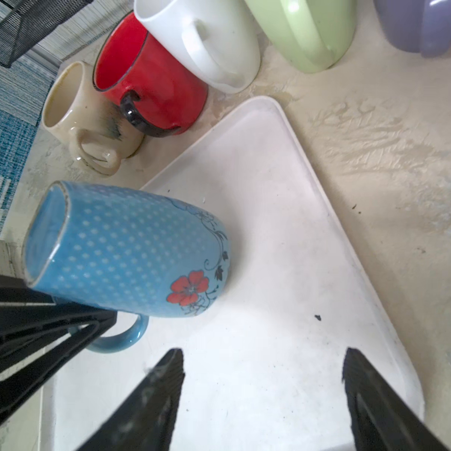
**Question:** Which way would a fan aimed from the purple mug @ (x=424, y=25) at the red mug @ (x=158, y=94) push the air, left or right as seen by the camera?
**Answer:** Left

**Question:** Which sideways nudge to the beige mug @ (x=83, y=119) is the risky one with the purple mug @ (x=424, y=25) nearby, right or left from the camera's view?
**Answer:** Right

**Question:** Would you need to subtract from the beige mug @ (x=83, y=119)'s x-coordinate to reach the centre's x?
**Answer:** No

